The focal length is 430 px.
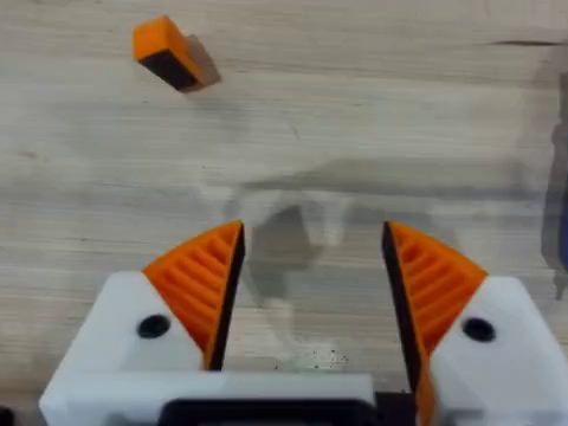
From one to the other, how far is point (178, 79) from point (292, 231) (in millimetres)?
138

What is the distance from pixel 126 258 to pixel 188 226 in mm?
54

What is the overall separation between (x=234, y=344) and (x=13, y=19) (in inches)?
11.60

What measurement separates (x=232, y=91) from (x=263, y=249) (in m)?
0.122

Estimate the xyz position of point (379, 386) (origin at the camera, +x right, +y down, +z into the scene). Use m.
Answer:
(0.076, 0.138, 0.342)

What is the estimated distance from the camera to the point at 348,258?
334mm

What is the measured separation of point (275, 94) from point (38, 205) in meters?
0.199

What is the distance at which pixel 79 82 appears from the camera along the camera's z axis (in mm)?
330

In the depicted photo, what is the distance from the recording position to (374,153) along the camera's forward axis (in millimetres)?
327

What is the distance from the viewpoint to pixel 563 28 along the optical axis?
0.313m

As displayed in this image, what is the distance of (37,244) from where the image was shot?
0.342 meters

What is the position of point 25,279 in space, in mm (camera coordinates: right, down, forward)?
(-199, 52, 345)

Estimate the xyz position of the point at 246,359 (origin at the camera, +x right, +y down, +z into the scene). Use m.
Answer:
(-0.029, 0.115, 0.345)

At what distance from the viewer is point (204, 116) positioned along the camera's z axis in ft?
1.079

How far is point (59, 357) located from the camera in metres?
0.350

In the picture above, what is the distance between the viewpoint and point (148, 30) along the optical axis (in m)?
0.266

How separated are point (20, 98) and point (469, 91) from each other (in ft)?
1.105

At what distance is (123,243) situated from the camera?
1.115 ft
